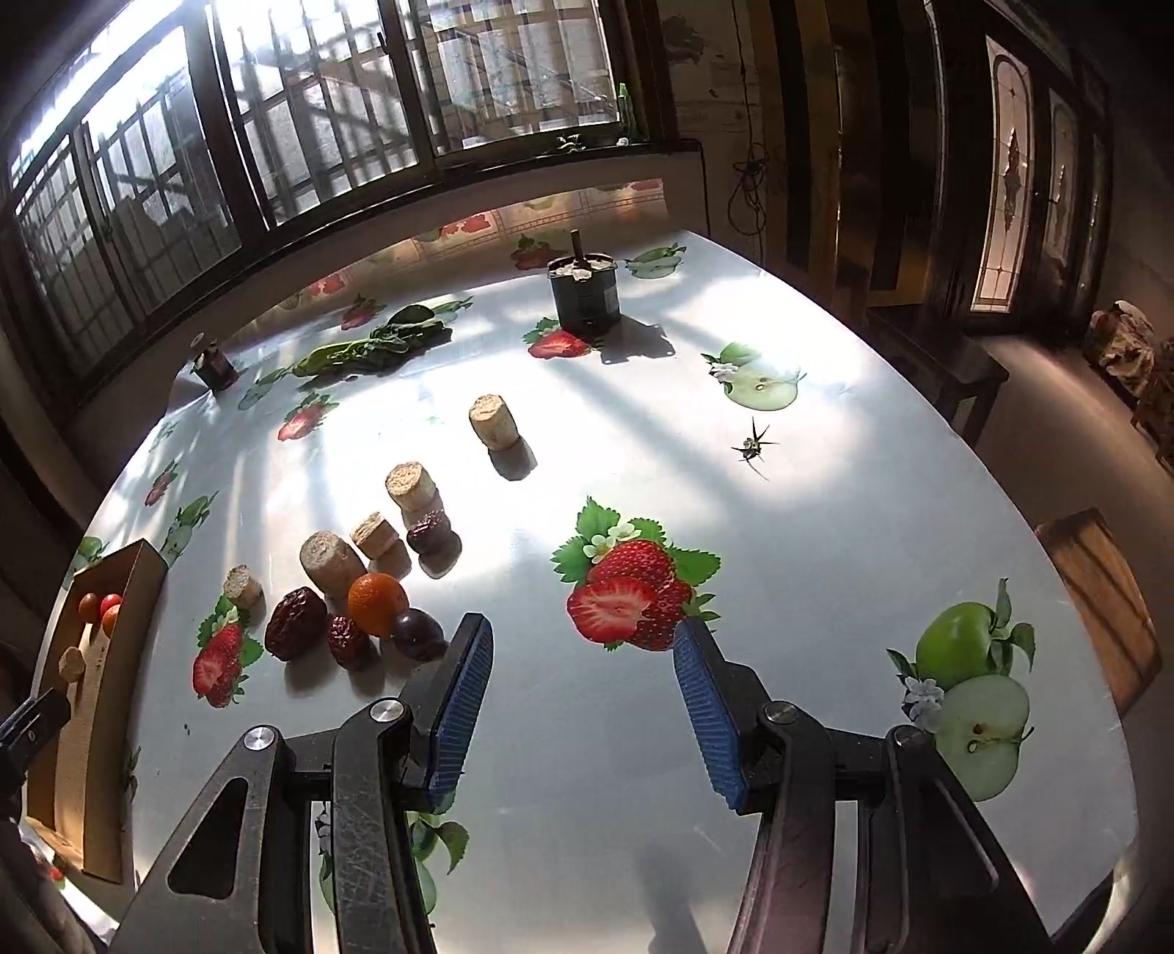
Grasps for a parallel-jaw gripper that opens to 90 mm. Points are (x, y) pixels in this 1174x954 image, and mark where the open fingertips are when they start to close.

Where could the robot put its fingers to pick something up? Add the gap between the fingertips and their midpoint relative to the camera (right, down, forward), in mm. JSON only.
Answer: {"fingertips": [[381, 514], [446, 473]], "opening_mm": 49, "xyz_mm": [-102, -8, 265]}

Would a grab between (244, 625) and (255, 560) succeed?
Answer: Yes

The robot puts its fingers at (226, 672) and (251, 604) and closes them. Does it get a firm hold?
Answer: No

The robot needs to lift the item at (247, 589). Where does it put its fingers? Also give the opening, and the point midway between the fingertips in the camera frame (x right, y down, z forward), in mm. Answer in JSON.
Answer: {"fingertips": [[228, 619], [266, 564]], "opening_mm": 48, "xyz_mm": [-221, 57, 235]}

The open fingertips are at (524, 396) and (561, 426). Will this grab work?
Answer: No

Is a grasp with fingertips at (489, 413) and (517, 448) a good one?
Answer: Yes

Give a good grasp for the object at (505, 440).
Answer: [[462, 446], [531, 420]]

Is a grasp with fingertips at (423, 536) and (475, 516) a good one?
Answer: No

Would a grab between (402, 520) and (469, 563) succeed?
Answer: No

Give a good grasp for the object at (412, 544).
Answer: [[406, 567], [460, 510]]

